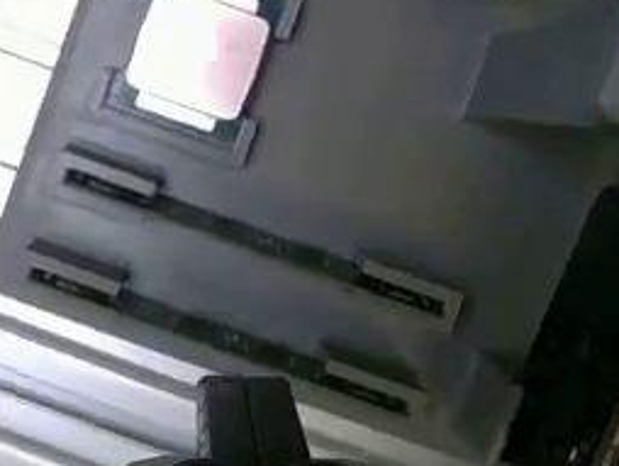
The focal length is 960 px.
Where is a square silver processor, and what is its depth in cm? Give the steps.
Pixel: (203, 40)
Edges: (139, 31), (256, 73)
Span in pixels = sqrt((256 - 139)**2 + (73 - 31)**2) = 124 px
Real span ~ 4.3 cm
Distance = focal length * real span / span in pixels = 960 * 4.3 / 124 = 33.3 cm
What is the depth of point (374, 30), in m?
0.34
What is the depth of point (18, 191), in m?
0.35
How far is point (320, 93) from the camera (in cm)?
34.3
